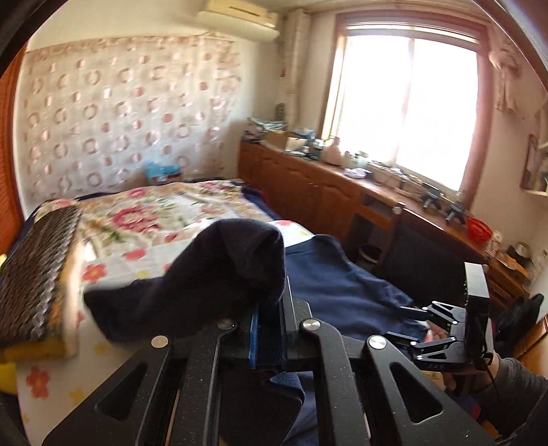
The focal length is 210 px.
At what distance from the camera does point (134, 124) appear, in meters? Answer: 1.452 m
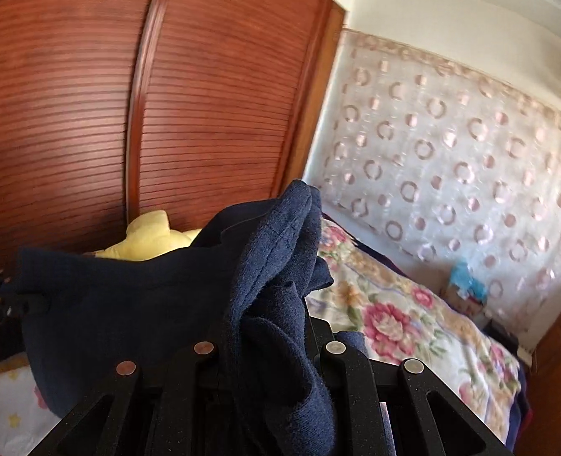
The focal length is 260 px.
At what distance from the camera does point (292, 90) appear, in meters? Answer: 1.042 m
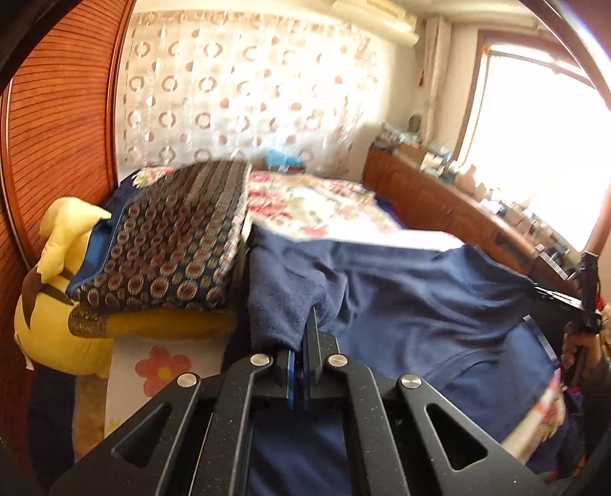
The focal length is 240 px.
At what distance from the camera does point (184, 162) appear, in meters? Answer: 1.719 m
